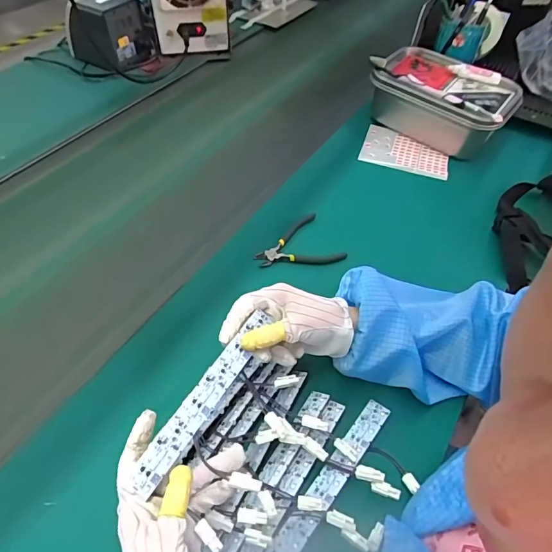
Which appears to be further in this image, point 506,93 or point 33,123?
point 33,123

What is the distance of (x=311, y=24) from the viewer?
3.874 feet

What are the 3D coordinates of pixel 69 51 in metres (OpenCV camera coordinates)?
(-0.486, -0.529, 0.980)

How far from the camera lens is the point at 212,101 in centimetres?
89.4

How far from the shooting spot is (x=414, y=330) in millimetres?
436

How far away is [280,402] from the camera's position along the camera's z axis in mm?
444

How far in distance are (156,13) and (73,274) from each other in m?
0.624

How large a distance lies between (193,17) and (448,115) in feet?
1.900

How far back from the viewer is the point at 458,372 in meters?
0.458

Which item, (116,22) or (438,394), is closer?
(438,394)

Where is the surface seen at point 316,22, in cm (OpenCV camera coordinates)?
(11.7, -72.8, 119.6)

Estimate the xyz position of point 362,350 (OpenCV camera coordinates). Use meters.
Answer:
(0.086, 0.074, 0.414)

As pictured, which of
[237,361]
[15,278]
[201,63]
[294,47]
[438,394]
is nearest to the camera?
[237,361]

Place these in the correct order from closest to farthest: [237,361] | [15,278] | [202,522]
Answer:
1. [202,522]
2. [237,361]
3. [15,278]

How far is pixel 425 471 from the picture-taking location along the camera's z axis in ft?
1.400

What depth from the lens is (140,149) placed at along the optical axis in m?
0.740

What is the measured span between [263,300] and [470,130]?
0.530 m

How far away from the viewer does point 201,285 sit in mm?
523

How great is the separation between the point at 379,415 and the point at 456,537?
0.576 feet

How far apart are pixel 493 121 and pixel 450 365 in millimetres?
462

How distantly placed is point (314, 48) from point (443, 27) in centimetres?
38.0

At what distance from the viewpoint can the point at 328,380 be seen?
0.464m
